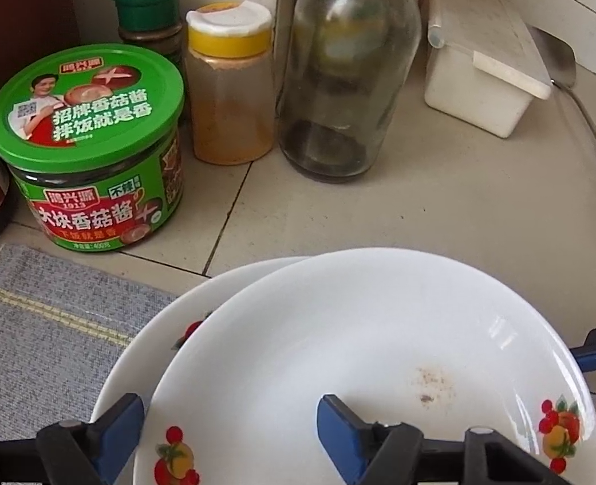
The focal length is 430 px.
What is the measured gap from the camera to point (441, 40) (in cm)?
29.4

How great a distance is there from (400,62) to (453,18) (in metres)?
0.173

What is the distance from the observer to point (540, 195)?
0.319m

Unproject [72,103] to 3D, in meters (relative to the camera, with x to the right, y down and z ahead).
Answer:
(-0.107, -0.072, 0.182)

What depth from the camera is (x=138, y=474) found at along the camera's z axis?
0.112 meters

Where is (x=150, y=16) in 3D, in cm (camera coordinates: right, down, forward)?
(-8.0, -13.6, 21.6)

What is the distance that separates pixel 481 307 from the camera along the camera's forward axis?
165mm

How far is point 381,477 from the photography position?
71 millimetres

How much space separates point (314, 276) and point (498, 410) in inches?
3.88

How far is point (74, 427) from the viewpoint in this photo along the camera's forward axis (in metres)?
0.094

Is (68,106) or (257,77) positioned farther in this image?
(257,77)

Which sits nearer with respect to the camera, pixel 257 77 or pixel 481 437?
pixel 481 437

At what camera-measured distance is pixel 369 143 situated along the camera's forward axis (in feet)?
0.849

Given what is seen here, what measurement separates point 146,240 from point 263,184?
8.2 cm

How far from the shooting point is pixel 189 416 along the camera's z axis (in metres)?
0.132

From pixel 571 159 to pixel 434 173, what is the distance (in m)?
0.194

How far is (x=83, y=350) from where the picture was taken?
18.8 centimetres

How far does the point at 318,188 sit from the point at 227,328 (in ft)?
0.490

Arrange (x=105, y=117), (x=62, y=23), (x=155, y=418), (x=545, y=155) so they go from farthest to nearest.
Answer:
(x=545, y=155)
(x=62, y=23)
(x=105, y=117)
(x=155, y=418)

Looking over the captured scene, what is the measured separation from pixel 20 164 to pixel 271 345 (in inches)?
5.34

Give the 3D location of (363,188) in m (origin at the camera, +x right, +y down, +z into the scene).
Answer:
(0.044, -0.036, 0.283)

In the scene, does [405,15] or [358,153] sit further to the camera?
[358,153]

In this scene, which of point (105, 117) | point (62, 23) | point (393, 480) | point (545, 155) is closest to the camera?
point (393, 480)
